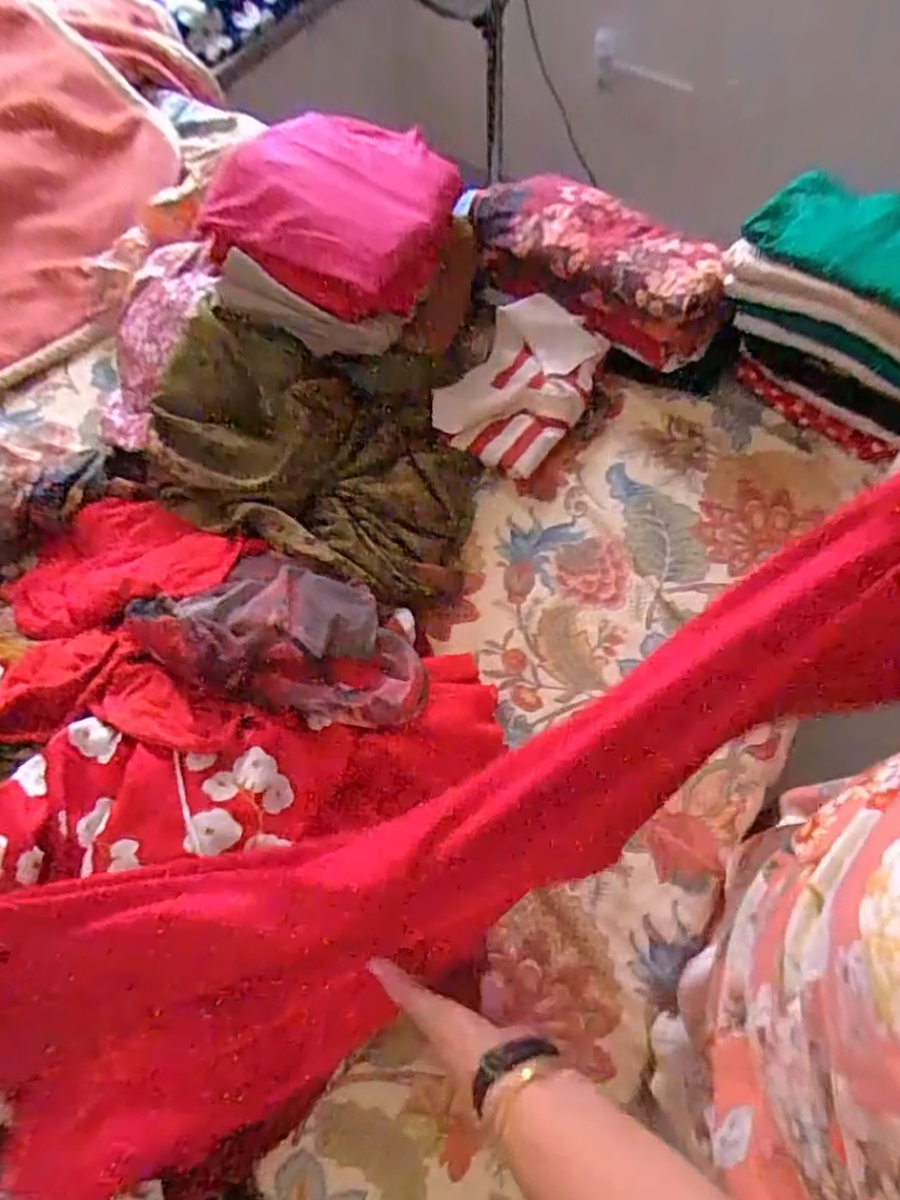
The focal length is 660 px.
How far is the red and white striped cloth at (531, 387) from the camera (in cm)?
81.5
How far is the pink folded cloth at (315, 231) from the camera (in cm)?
74.7
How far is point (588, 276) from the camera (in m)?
0.796
